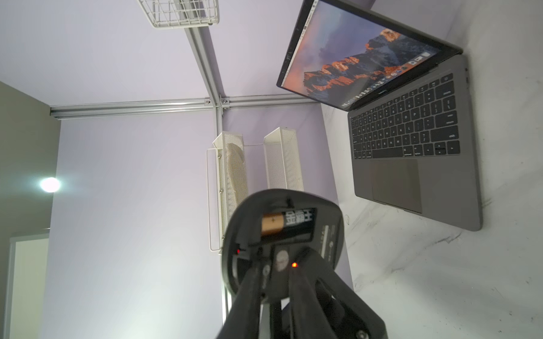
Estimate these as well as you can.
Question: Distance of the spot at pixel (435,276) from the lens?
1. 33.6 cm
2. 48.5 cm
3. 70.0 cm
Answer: 1. 33.6 cm

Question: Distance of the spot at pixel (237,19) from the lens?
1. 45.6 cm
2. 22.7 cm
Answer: 1. 45.6 cm

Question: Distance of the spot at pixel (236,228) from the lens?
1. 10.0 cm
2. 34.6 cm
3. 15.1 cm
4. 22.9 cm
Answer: 1. 10.0 cm

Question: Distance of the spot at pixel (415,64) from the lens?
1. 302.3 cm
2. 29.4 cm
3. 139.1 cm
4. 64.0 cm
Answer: 2. 29.4 cm

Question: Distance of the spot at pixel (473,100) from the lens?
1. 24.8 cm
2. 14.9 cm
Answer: 1. 24.8 cm

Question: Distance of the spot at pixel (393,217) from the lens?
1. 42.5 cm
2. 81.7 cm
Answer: 1. 42.5 cm

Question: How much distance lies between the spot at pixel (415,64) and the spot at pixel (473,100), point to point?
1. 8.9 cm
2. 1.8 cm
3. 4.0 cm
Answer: 1. 8.9 cm

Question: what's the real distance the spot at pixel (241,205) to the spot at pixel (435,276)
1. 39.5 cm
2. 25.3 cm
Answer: 1. 39.5 cm

